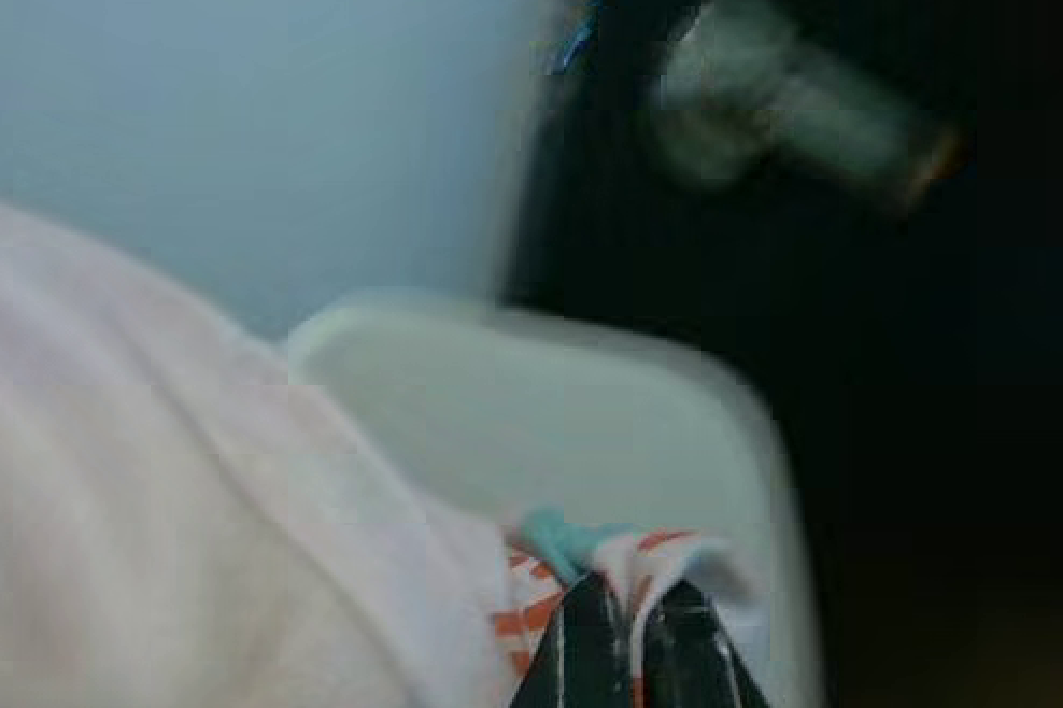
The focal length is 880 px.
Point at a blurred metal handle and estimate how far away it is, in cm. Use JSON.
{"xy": [788, 91], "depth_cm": 40.7}
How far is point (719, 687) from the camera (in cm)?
8.0
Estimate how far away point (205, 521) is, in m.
0.102
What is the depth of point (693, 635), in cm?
8.5
